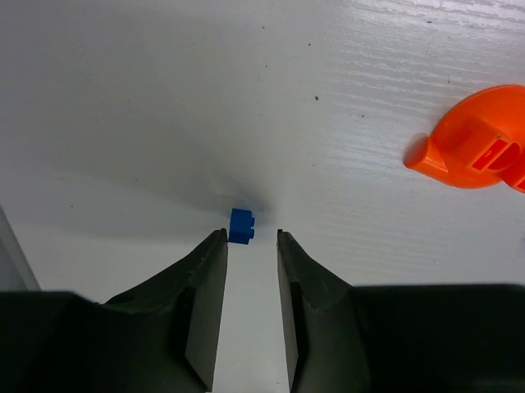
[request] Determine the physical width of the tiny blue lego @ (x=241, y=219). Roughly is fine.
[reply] Approximately 0.01 m.
